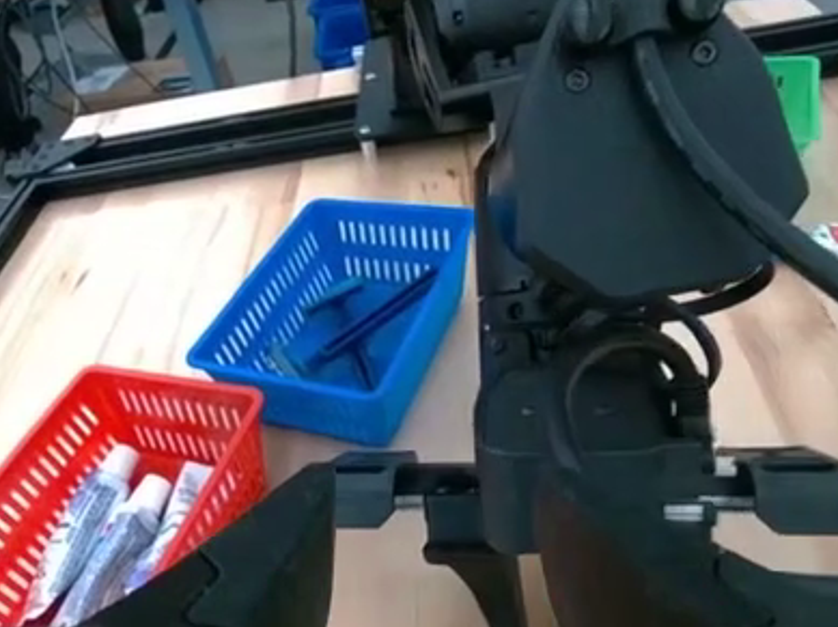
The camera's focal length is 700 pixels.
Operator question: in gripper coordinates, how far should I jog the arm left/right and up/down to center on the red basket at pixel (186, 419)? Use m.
Left by 0.11 m, then down by 0.09 m
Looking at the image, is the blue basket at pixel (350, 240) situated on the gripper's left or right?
Left
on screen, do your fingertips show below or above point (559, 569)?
Above
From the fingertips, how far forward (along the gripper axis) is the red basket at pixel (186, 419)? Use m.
0.23 m
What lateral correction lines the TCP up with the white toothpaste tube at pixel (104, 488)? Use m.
Left by 0.15 m
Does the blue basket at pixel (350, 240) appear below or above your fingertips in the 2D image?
Above
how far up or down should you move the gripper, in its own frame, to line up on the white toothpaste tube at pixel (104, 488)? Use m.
Down by 0.12 m
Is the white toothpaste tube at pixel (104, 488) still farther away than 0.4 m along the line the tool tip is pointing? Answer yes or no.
No
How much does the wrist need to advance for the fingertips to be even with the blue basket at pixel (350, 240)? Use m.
0.35 m
